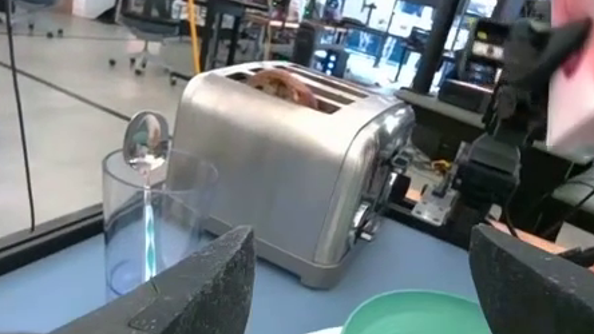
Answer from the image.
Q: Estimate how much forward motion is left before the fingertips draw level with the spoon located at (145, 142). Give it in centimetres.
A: 23.3 centimeters
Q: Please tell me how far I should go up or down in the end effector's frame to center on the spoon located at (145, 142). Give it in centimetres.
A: 3.6 centimeters down
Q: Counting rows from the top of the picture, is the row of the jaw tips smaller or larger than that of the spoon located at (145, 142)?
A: larger
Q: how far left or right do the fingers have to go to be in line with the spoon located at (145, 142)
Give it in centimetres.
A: 15.0 centimeters to the left
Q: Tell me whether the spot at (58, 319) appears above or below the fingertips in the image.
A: below
